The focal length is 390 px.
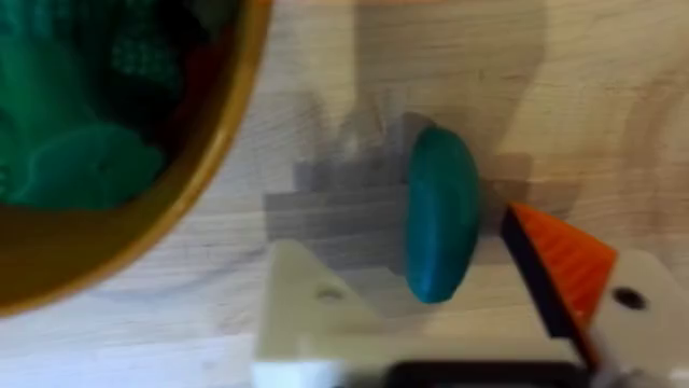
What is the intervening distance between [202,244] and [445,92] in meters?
0.130

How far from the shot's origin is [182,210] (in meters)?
0.064

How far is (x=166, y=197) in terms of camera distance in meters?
0.069

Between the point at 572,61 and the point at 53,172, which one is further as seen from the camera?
the point at 572,61

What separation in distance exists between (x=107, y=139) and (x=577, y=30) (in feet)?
0.554

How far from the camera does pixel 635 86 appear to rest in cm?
17.0

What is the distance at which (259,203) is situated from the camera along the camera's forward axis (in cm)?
18.0

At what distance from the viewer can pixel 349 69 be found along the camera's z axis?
0.153 metres

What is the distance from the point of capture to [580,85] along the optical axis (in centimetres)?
16.7

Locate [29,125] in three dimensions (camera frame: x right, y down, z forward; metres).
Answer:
(-0.052, -0.012, 0.066)

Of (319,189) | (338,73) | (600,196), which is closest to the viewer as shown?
(338,73)

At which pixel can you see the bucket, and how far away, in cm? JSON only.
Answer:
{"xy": [162, 205], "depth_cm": 6.8}

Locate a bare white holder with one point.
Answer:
(312, 313)

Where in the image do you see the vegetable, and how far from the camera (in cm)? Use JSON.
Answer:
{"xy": [440, 213], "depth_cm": 15.1}

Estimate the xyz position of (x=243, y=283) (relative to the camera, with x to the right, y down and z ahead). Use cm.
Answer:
(-5.1, 4.5, 20.4)

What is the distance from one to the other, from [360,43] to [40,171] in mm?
114

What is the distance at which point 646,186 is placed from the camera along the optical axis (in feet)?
0.659

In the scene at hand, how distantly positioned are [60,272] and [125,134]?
2.9cm

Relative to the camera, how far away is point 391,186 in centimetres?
18.3

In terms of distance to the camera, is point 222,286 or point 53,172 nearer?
point 53,172
